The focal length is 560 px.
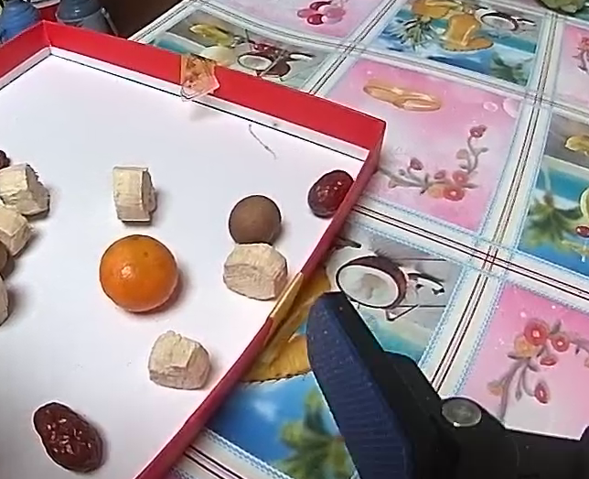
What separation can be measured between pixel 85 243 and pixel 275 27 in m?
0.252

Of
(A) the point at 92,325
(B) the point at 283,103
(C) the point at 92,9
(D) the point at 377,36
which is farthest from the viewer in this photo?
(C) the point at 92,9

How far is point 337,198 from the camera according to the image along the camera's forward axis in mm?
272

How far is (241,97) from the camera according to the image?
1.058 ft

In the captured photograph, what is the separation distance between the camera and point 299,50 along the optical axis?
1.316ft

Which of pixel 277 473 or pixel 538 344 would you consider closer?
pixel 277 473

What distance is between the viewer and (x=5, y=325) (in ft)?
0.730

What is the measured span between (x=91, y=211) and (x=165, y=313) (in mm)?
76

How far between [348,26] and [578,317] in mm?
289

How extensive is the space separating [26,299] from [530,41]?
0.400m

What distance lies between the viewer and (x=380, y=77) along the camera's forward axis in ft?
1.221

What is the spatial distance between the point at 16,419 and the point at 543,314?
0.751 ft

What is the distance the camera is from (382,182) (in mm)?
303

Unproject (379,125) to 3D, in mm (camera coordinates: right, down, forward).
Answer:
(46, -58, 292)

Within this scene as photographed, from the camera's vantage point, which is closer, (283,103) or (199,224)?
(199,224)

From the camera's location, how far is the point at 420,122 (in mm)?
338

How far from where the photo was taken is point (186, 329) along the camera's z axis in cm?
23.2

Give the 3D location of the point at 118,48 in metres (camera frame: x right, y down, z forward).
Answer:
(-0.114, -0.126, 0.344)

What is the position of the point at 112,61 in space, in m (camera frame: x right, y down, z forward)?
(-0.121, -0.120, 0.352)

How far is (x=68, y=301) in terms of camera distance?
0.770 feet

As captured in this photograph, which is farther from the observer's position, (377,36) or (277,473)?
(377,36)

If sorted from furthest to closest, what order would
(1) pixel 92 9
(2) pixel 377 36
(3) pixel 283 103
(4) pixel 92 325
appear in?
(1) pixel 92 9 → (2) pixel 377 36 → (3) pixel 283 103 → (4) pixel 92 325

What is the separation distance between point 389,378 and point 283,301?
12.4cm
